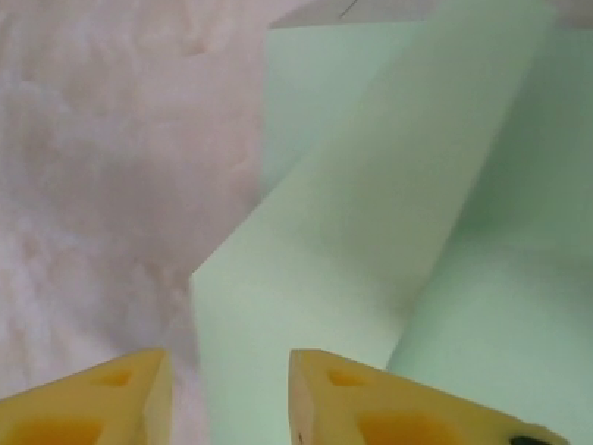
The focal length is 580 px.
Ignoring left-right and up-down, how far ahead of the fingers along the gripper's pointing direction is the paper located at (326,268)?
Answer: 4.7 cm.
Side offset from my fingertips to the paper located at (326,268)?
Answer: Right 2.4 cm.
